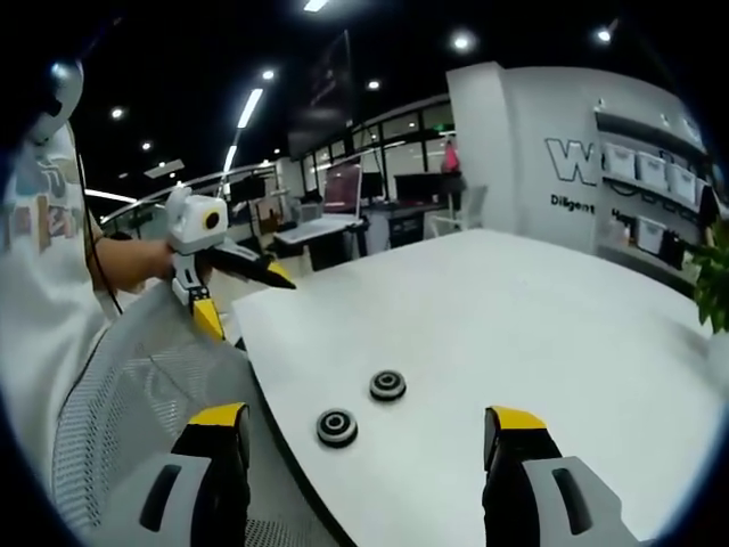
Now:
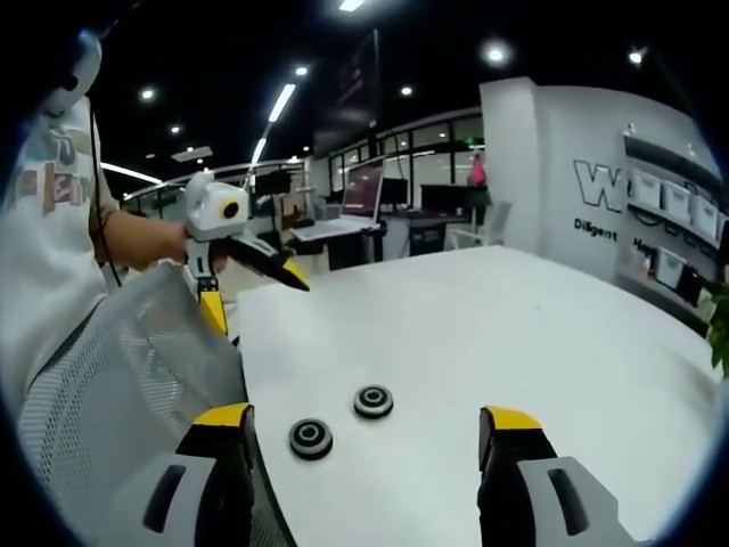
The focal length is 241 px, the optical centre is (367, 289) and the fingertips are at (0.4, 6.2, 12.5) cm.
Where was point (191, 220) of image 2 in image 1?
[175, 235]
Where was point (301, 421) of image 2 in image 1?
[326, 411]
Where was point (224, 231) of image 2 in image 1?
[207, 242]
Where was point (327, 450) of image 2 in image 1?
[352, 437]
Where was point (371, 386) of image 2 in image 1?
[384, 371]
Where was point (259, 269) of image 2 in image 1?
[244, 275]
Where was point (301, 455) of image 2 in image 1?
[328, 443]
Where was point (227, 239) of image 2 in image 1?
[210, 250]
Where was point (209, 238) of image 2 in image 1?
[193, 250]
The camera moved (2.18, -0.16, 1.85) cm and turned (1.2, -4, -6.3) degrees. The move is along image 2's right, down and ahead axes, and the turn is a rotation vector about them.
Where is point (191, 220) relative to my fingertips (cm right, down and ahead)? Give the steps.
Match in image 1: (175, 235)
Lens distortion: too large to triangulate
Depth ≈ 21.7 cm
Right of the camera ≈ -20.4 cm
Down from the camera ≈ -8.0 cm
From the fingertips = (right, down, depth) − fingertips = (-20.4, -8.0, 21.7) − (0.4, 6.2, 12.5) = (-20.8, -14.2, 9.2) cm
Between the fingers? no
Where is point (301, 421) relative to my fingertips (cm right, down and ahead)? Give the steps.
Match in image 1: (326, 411)
Lens distortion: too large to triangulate
Depth ≈ 21.2 cm
Right of the camera ≈ -6.7 cm
Down from the camera ≈ 13.3 cm
From the fingertips = (right, down, depth) − fingertips = (-6.7, 13.3, 21.2) − (0.4, 6.2, 12.5) = (-7.1, 7.1, 8.7) cm
Between the fingers? no
